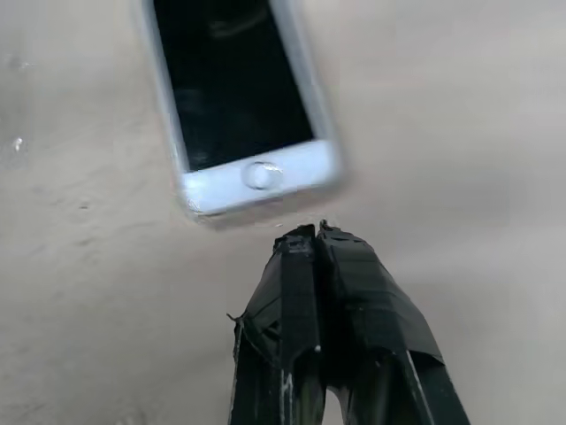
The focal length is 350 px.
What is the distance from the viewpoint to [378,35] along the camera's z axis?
0.466ft

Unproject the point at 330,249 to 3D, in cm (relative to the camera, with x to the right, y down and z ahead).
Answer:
(1.1, 0.8, 7.6)

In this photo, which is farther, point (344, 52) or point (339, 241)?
point (344, 52)

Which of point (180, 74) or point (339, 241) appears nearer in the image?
point (339, 241)

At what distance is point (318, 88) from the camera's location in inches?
5.32

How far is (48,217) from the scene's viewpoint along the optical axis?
0.128m

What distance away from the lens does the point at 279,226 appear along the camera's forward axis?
0.129 m

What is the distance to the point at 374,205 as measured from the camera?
13.3 cm

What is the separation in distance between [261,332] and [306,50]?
11.5 centimetres

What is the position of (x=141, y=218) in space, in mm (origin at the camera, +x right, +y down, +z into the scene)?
(-50, 2, 129)

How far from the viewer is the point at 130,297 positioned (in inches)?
4.90

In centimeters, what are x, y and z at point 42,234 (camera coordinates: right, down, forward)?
(-8.7, 0.8, 12.7)

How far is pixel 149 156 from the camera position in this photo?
0.429 feet

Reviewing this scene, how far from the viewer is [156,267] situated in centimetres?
12.6

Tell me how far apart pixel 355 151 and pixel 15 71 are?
13.4cm

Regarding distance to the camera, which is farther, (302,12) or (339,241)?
(302,12)

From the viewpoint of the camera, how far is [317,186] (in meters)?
0.131

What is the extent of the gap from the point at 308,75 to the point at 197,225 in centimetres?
7.1

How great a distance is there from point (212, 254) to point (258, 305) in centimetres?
6.4

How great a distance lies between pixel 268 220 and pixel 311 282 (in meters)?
0.064

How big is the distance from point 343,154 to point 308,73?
0.035 m
